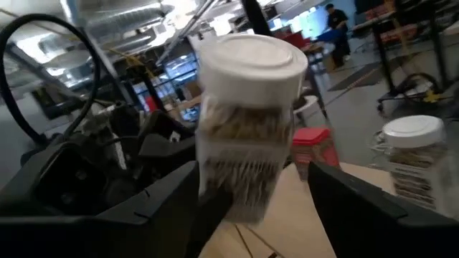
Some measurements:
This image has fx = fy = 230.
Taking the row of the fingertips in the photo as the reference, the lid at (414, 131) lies above it.
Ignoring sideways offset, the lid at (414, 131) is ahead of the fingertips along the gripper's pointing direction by 10 centimetres.
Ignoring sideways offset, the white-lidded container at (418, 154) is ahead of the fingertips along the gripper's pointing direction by 10 centimetres.
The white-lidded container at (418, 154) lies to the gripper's right.
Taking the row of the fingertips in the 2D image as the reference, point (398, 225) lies below it.
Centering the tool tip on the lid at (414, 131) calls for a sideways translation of 16 centimetres right.
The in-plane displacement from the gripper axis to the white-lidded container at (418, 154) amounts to 16 centimetres right and 4 centimetres down.
